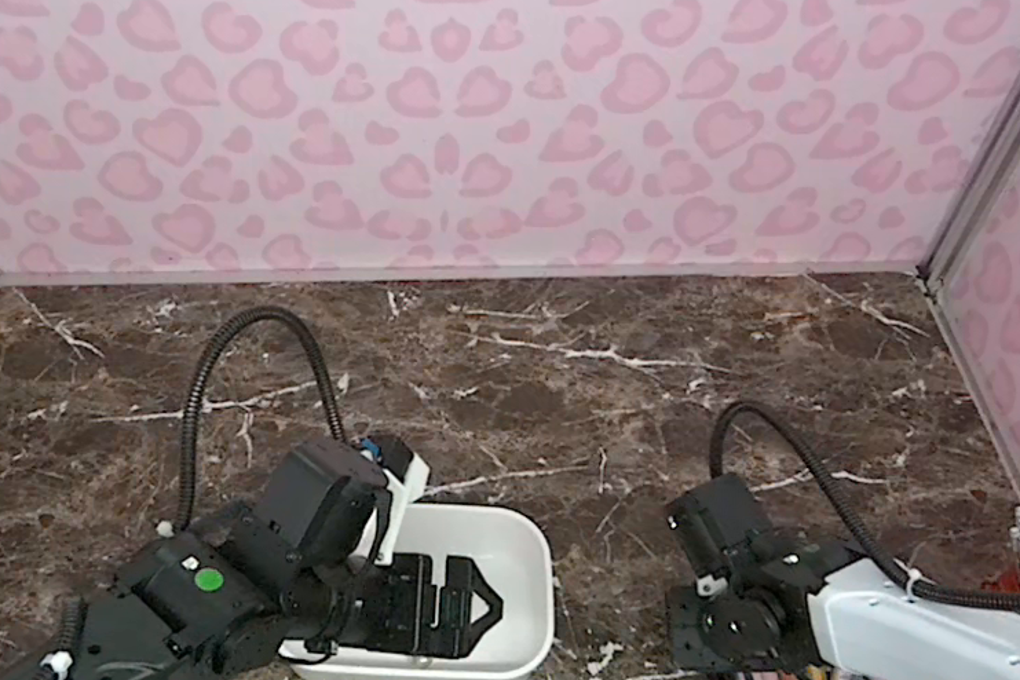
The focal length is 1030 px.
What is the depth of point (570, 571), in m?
0.989
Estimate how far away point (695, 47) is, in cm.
105.2
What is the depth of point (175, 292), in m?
1.243
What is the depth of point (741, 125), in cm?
112.4
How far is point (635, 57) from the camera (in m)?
1.062
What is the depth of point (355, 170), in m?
1.165
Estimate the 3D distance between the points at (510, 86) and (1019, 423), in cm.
67.7
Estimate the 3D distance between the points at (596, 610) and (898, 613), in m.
0.394
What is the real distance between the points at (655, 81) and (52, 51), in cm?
62.4
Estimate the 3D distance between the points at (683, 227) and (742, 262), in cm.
9.5
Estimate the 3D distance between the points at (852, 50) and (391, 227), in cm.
53.0
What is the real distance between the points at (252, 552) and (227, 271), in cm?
71.8
